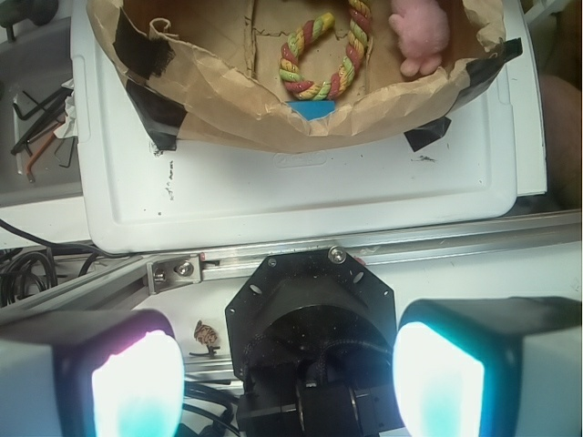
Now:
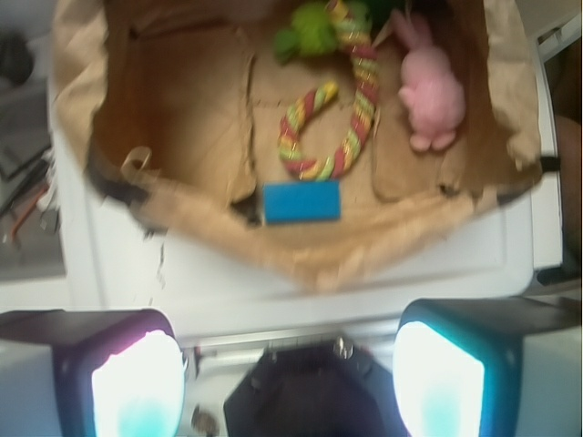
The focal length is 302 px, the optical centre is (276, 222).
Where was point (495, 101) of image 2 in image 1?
[466, 4]
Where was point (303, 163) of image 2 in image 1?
[302, 83]
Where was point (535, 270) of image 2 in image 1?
[519, 195]
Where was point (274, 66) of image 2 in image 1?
[277, 1]
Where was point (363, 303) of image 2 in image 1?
[356, 217]
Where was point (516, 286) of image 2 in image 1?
[501, 206]
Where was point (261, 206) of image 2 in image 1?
hidden
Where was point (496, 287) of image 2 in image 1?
[481, 206]
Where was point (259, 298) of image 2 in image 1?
[259, 210]
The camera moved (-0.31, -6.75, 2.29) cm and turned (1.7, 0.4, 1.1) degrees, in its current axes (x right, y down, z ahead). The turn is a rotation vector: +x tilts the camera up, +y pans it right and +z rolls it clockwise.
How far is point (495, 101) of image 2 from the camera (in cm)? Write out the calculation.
Match in image 1: (466, 4)
Lens distortion: too large to triangulate
Depth ≈ 14.7 cm
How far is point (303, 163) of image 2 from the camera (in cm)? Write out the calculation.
Match in image 1: (302, 83)
Lens distortion: small
Without the rotation = (302, 83) rotated by (-1.7, -0.4, -1.1) degrees = (297, 93)
Shift in y = 93 − 163 = -70 px
Pixels from centre = 93 − 222 = -129 px
Depth = (focal length × move down − pixels from centre × move ahead) ÷ shift = (302 × (-6.75) − (-129) × 2.29) ÷ (-70) = (-2038.5 − (-295.41)) ÷ (-70) = -1743.09 ÷ (-70) = 24.9 cm
